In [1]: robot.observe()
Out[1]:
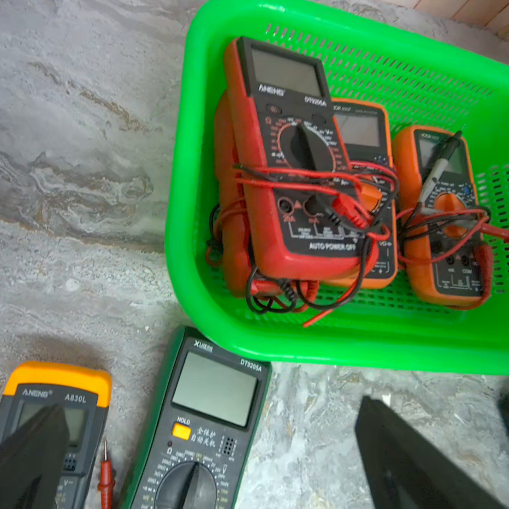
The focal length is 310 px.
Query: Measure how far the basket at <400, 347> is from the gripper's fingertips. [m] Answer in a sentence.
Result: Measured at the fingertips, my distance to the basket at <400, 347> is 0.164m.
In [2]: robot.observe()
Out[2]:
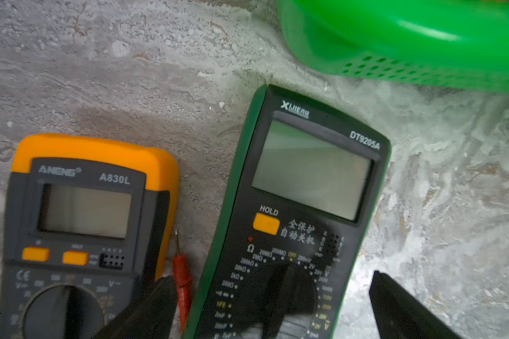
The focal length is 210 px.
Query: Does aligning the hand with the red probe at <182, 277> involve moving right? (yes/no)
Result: no
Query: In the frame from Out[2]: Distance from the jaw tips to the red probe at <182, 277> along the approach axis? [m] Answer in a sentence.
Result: The gripper's remaining advance to be level with the red probe at <182, 277> is 0.019m.
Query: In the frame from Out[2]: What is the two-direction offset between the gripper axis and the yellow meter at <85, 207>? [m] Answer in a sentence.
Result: To face the yellow meter at <85, 207> head-on, the hand should translate 0.090m left and 0.027m up.
